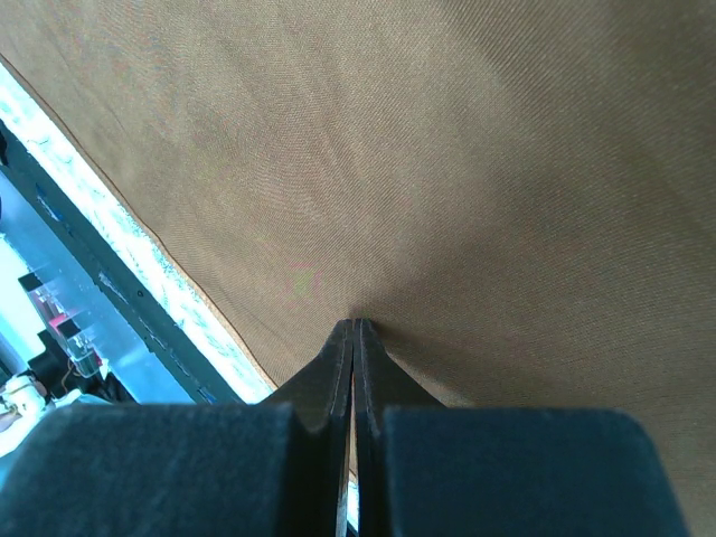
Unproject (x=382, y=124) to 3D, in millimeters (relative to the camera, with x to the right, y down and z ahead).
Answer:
(6, -35, 104)

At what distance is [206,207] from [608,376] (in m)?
0.154

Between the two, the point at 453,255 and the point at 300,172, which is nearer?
the point at 453,255

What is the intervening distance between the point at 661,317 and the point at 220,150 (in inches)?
5.38

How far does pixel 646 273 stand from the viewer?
0.083 metres

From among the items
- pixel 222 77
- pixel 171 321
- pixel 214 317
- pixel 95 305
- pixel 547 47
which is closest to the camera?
pixel 547 47

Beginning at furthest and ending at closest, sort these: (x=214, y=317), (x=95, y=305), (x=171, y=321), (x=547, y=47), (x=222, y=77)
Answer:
(x=95, y=305) > (x=171, y=321) > (x=214, y=317) > (x=222, y=77) > (x=547, y=47)

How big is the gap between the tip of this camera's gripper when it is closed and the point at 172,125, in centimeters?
10.3

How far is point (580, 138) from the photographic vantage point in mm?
78

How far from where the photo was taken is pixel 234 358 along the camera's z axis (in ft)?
0.869

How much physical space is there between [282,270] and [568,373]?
106mm

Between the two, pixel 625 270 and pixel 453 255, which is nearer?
pixel 625 270

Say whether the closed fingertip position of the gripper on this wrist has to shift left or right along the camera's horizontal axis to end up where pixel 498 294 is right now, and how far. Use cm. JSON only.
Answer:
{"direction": "right", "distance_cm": 3.6}

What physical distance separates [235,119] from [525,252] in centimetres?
9.7

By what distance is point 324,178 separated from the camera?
0.127 m

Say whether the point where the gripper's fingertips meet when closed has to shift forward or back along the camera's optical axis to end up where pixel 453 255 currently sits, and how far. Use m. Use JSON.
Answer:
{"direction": "back", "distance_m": 0.038}

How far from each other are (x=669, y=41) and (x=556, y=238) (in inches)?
1.54

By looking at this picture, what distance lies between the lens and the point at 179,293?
26.6 centimetres

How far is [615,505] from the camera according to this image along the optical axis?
0.098 ft

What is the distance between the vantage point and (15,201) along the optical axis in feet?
1.586

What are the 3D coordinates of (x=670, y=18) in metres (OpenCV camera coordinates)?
(0.043, -0.035, 0.060)

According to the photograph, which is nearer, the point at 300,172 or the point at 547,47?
the point at 547,47

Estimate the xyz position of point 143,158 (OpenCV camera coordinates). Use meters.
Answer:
(-0.097, -0.052, 0.197)

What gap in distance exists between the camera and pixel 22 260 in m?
0.759

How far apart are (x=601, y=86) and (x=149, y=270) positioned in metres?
0.276

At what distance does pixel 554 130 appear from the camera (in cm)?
8.0

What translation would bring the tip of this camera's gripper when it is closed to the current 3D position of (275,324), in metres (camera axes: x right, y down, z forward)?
(-0.036, 0.004, 0.050)
